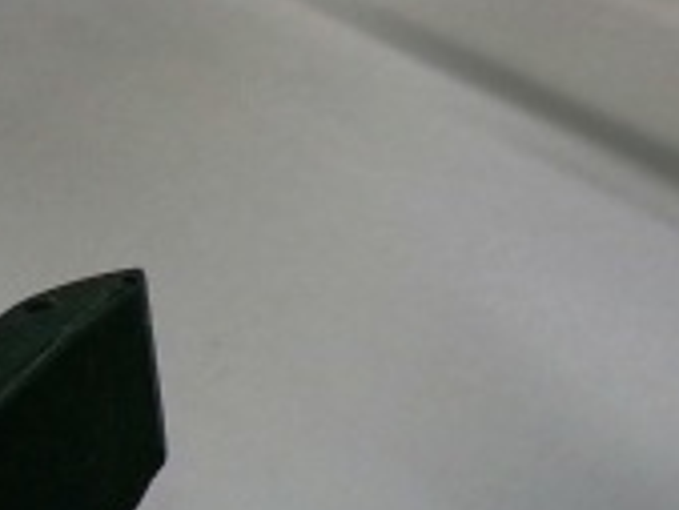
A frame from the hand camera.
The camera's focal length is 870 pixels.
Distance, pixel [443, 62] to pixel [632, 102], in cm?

about 4.9 centimetres

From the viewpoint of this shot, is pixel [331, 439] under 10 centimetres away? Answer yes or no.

no

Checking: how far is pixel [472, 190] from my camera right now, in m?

about 0.174 metres

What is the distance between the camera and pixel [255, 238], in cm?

about 18.7 centimetres

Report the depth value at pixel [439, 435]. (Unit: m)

about 0.141 metres

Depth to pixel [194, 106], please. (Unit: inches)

about 8.9 inches

